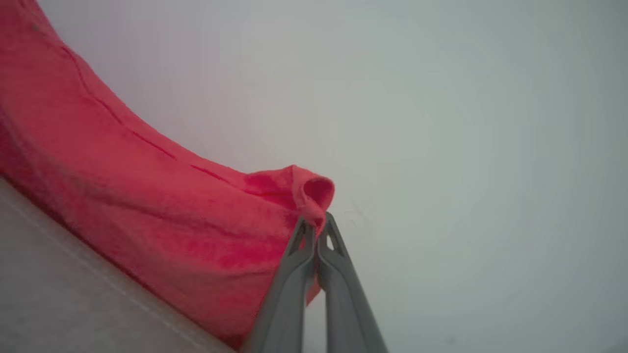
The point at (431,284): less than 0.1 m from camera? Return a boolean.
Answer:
False
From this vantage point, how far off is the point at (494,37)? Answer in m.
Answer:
0.280 m
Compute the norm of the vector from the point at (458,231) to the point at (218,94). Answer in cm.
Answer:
21.5 cm
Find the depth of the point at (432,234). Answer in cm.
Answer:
18.3 cm
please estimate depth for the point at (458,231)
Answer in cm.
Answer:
17.7 cm
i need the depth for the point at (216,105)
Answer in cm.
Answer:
21.1 cm
